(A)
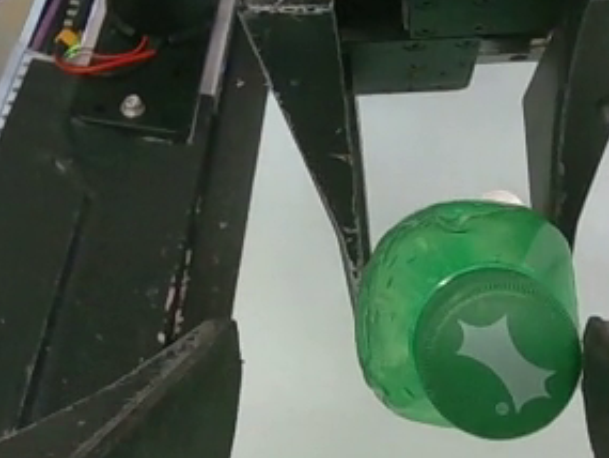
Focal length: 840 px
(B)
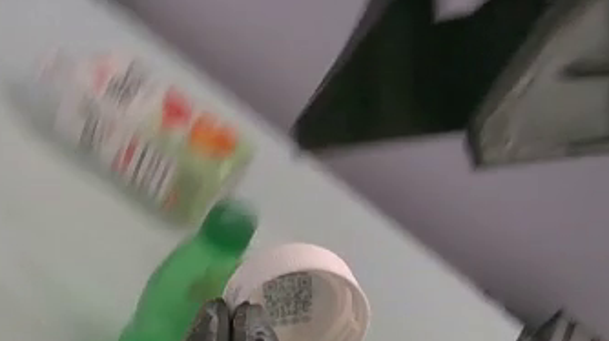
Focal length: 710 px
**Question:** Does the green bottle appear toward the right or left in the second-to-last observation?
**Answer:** Right

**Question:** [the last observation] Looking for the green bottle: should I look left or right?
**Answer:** Left

